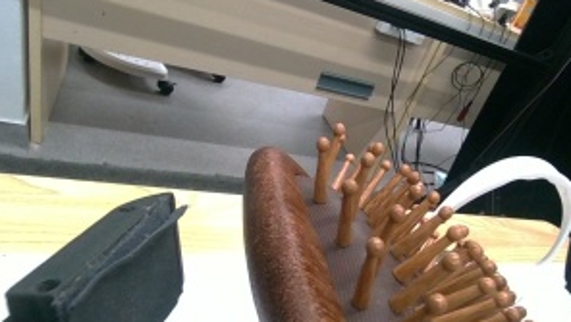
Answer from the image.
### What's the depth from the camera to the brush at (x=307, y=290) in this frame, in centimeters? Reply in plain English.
The camera is separated from the brush at (x=307, y=290) by 6 cm.

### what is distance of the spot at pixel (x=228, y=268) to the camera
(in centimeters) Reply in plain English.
In camera coordinates, the spot at pixel (x=228, y=268) has a depth of 28 cm.

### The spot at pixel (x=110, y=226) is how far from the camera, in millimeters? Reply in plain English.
From the lens, the spot at pixel (x=110, y=226) is about 77 mm away.

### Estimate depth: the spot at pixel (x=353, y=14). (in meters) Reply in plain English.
The z-distance from the camera to the spot at pixel (x=353, y=14) is 1.28 m.

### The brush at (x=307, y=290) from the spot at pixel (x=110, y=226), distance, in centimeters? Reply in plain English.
Measured point to point, the brush at (x=307, y=290) and the spot at pixel (x=110, y=226) are 4 cm apart.

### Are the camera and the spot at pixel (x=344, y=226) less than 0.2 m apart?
yes

